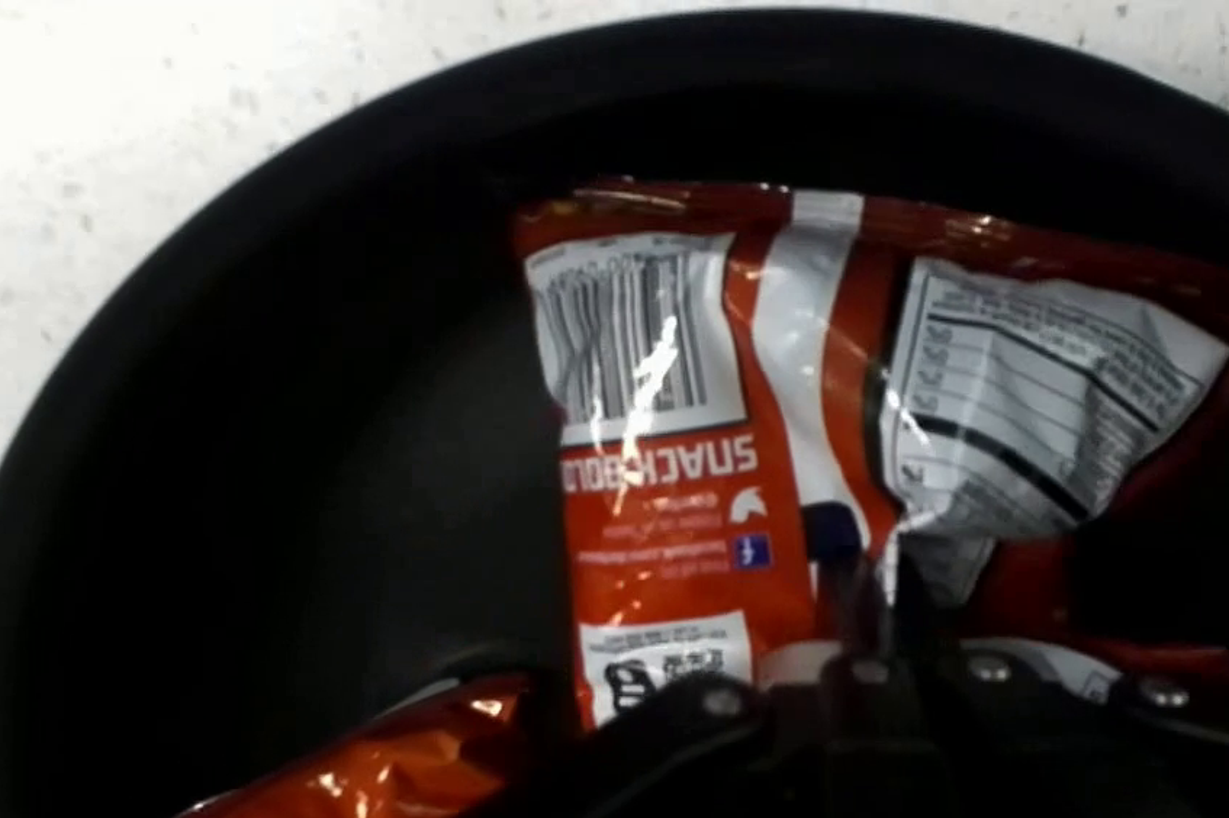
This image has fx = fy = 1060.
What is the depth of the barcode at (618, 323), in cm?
16.6
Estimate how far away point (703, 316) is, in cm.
16.2
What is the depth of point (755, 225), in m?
0.16
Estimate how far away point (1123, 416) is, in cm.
15.2
